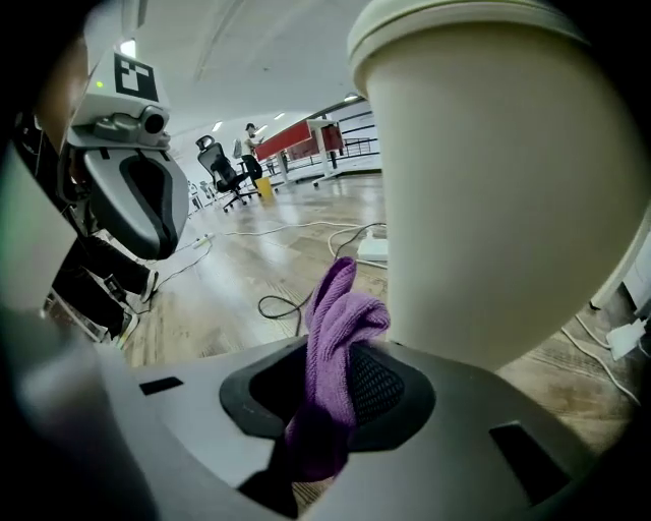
[request] What's the distance from my viewpoint to the purple fleecy cloth? Reply in plain English.
[reply] Relative to the camera, the purple fleecy cloth sits at a depth of 3.5 inches.
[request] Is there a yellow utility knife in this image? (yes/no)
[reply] No.
